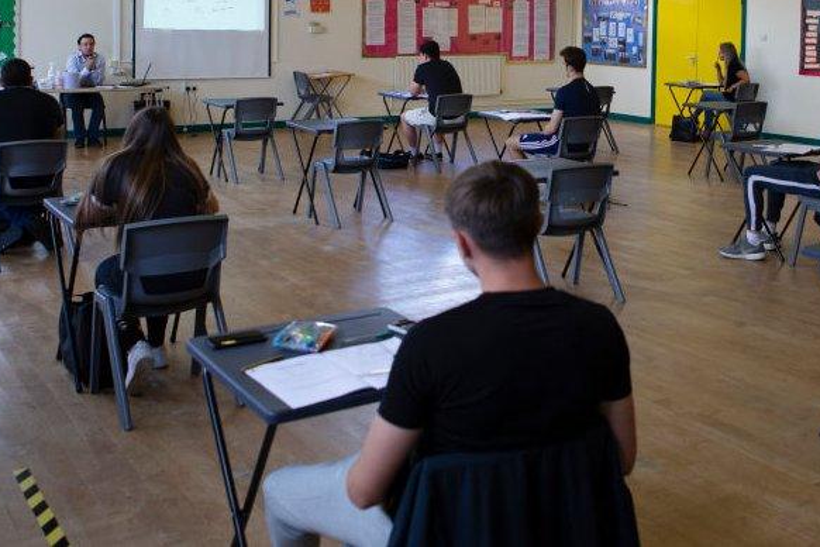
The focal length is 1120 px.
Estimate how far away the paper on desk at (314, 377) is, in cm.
241.6
